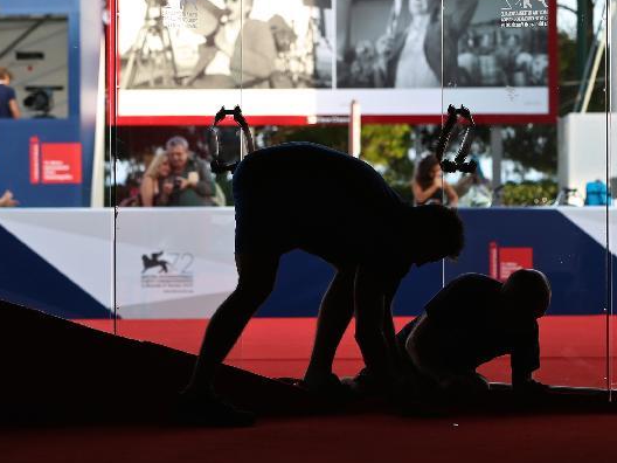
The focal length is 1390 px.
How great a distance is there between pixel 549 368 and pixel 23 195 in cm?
602

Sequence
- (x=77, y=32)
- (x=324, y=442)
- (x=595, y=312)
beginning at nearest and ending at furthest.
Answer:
(x=324, y=442), (x=595, y=312), (x=77, y=32)

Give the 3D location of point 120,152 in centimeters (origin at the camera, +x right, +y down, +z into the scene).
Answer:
(-95, -40, 709)

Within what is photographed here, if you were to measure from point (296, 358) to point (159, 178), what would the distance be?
134 centimetres

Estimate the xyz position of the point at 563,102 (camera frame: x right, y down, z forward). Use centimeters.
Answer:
(116, -59, 628)

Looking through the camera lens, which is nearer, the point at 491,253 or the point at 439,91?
the point at 491,253

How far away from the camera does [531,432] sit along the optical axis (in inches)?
175

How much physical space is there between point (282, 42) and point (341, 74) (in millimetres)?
605

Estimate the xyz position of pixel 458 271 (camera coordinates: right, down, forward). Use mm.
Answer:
(702, 189, 6487)

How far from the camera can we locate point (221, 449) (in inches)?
160

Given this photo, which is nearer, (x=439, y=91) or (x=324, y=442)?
(x=324, y=442)

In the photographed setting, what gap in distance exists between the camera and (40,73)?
12.1 metres

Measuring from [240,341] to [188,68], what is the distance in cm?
154

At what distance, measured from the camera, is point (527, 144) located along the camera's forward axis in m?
7.84

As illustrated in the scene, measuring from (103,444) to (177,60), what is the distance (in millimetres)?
3285

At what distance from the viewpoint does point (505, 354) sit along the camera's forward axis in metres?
5.27

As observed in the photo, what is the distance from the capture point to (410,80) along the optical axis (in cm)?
1245

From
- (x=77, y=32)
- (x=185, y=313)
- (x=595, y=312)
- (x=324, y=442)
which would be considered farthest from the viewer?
(x=77, y=32)

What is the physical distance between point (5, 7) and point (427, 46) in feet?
12.7

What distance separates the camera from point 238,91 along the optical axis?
673 centimetres

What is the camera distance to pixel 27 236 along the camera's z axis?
8.75m

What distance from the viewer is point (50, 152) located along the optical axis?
435 inches
